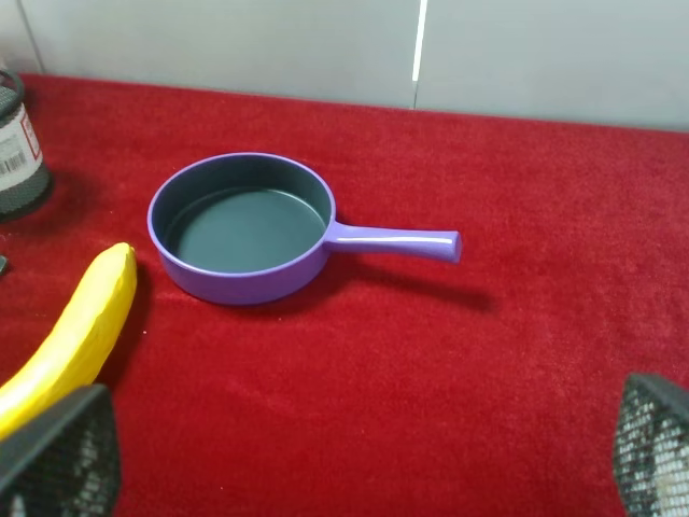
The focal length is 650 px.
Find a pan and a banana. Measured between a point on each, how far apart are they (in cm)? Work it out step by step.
Pan: pixel (244, 228), depth ≈ 54.8 cm
Banana: pixel (66, 363), depth ≈ 41.3 cm
Gap in the image plane ≈ 12.8 cm
Depth gap = 54.8 − 41.3 = 13.5 cm
Total distance = √(gap in the image plane² + depth gap²) = √(12.8² + 13.5²) = 18.6 cm
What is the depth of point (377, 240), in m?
0.48
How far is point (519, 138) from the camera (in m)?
0.66
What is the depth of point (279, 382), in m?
0.45
